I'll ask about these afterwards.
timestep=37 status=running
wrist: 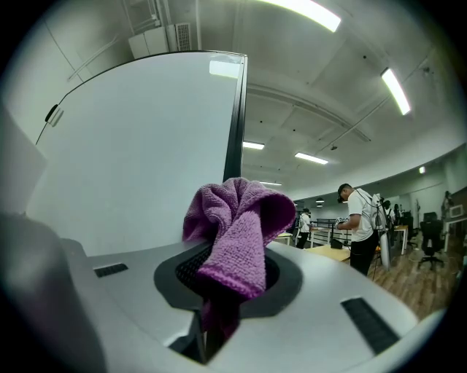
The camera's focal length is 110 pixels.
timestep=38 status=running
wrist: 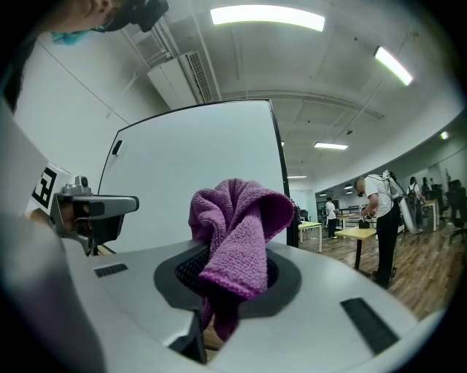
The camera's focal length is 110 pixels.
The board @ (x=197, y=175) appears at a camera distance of forty-five centimetres.
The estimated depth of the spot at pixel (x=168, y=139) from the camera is fifty-one centimetres.
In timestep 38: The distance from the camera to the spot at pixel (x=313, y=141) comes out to three hundred forty-one centimetres.
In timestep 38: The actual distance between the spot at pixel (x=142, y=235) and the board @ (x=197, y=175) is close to forty-one centimetres.
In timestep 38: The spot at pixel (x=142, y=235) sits forty-one centimetres from the camera.
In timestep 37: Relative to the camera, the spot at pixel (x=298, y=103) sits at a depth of one hundred seventy-three centimetres.
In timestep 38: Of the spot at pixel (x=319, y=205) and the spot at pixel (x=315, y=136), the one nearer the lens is the spot at pixel (x=315, y=136).
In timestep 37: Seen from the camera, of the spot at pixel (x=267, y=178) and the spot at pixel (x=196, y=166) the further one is the spot at pixel (x=267, y=178).
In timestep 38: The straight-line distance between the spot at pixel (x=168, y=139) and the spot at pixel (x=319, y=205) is six hundred one centimetres.
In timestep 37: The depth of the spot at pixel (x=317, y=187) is three hundred ninety centimetres.
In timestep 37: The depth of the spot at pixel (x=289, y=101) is one hundred seventy-three centimetres.
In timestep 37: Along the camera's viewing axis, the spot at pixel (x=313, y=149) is three hundred thirty centimetres out.
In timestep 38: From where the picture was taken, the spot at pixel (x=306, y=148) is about three hundred ninety-six centimetres away.
